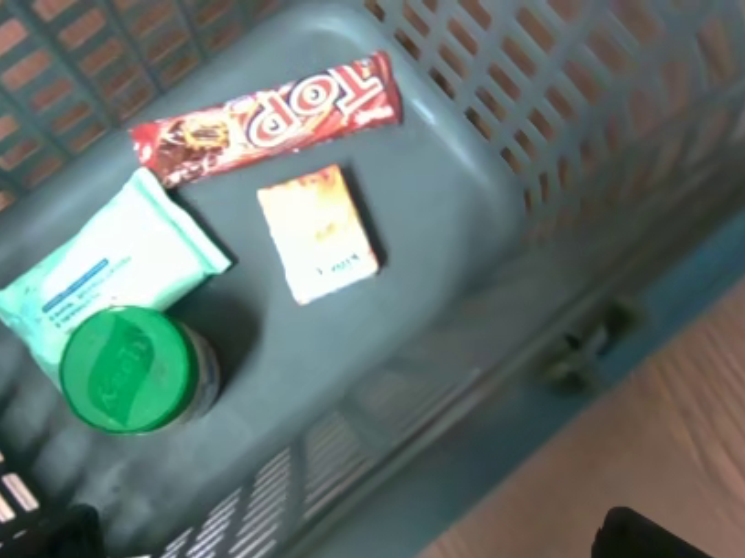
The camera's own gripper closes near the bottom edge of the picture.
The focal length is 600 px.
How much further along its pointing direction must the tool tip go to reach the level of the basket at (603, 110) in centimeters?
Approx. 24.6 cm
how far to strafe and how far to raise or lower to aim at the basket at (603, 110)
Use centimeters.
13.0 cm right and 4.0 cm up
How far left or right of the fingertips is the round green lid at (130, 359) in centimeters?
10.8 cm left
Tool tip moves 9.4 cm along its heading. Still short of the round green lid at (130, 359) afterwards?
Yes
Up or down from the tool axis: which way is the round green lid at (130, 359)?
Down
